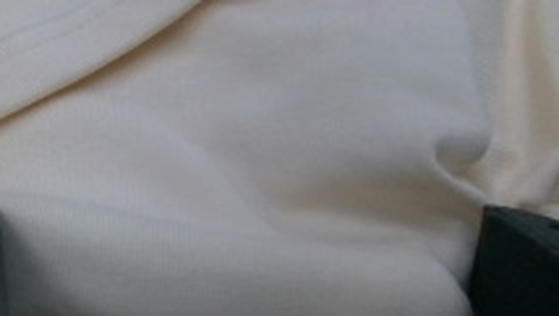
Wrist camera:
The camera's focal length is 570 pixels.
From where this photo was taken, how far away is the shirt near (223, 152)?
Options: 6.3 in | 10.3 in | 3.9 in | 16.7 in
=> 3.9 in
Give me the range from the camera to the point at (3, 184).
Options: 3.5 in | 1.6 in
=> 3.5 in
How far away from the viewer does the point at (492, 254) sit?
Options: 3.4 in | 5.9 in
=> 3.4 in
Work out how far the point at (361, 191) is from the camera's viewpoint.
Options: 6.9 in | 3.6 in
=> 3.6 in
Please verify whether the lens is less than 5 in from the point at (82, 181).
Options: No | Yes
=> Yes
If I drew a straight line from the point at (82, 181) to the shirt near (223, 152), how long would it be?
=> 1.0 in
How much distance lies between the point at (492, 254) and the point at (3, 184), point to point?
Options: 11.3 in | 3.0 in | 5.8 in | 21.7 in
=> 3.0 in
Depth to the point at (113, 178), please.
Options: 3.7 in | 17.4 in | 8.0 in | 37.6 in
=> 3.7 in
